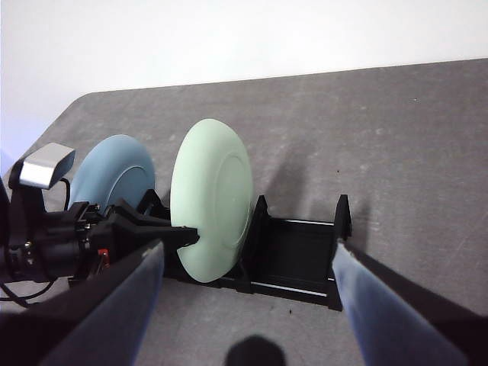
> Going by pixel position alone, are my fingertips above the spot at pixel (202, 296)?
yes
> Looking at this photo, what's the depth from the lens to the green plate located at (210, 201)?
13.8 inches
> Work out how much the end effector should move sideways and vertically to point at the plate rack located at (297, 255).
2.6 inches right; 7.7 inches down
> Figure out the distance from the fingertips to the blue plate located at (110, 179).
14.0 inches
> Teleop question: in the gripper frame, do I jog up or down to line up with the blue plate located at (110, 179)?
down
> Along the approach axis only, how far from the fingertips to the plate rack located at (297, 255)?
11.5 inches
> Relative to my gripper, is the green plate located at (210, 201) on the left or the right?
left
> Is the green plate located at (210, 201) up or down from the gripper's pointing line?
down
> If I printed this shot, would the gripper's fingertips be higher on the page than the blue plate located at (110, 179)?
no
